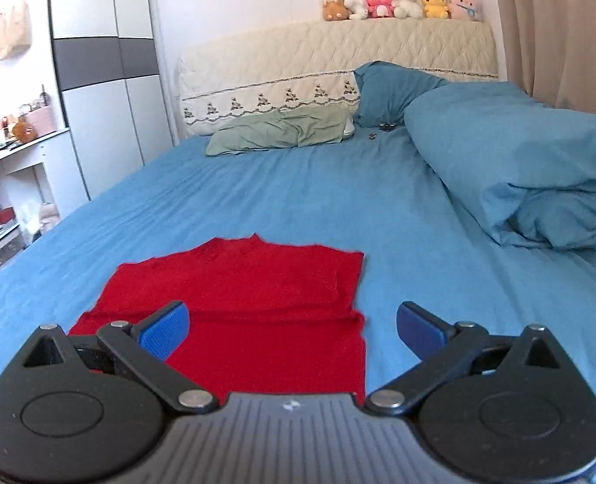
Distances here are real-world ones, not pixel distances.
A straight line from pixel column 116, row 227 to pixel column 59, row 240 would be 227 millimetres long.
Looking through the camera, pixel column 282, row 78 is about 1486 millimetres away.
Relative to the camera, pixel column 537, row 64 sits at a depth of 730 millimetres.
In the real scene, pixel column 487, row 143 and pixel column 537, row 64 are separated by 627 millimetres, point to point.
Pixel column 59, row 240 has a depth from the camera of 853 millimetres.
